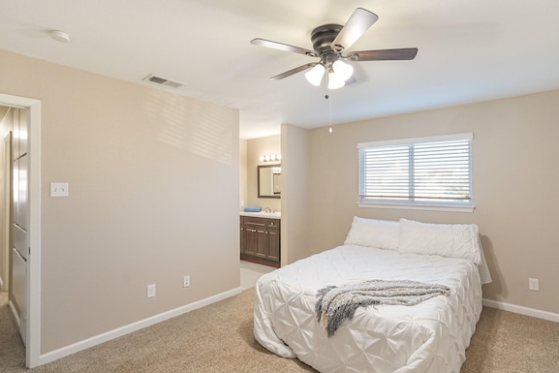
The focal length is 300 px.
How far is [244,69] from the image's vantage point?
8.27 feet

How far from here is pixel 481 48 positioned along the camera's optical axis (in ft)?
6.89

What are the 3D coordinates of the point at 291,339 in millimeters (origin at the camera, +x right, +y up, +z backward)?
(93, -1196, -2336)

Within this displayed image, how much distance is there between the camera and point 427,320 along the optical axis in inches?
70.3

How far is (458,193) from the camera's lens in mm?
3532

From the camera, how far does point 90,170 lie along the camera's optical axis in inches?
103

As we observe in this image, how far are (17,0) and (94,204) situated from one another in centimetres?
153

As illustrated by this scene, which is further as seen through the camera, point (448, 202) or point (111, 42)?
point (448, 202)

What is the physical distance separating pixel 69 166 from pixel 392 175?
143 inches

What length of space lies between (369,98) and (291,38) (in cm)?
156

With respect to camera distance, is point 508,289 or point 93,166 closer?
point 93,166

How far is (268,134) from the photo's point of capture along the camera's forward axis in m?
5.52

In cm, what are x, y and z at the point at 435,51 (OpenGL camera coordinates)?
(113, 98, -215)

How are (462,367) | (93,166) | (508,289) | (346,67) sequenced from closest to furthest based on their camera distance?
(346,67) → (462,367) → (93,166) → (508,289)

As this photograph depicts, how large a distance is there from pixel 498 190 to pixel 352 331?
8.15ft

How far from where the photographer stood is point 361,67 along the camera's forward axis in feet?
8.03

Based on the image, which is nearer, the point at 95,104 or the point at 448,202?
the point at 95,104

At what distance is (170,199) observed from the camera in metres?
3.17

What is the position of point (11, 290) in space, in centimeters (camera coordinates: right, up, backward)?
(-294, -114, -339)

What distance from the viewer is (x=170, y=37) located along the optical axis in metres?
2.01

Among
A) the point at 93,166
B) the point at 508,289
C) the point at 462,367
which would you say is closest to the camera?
the point at 462,367

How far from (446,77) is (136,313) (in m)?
3.60

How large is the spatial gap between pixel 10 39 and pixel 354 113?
11.0 feet
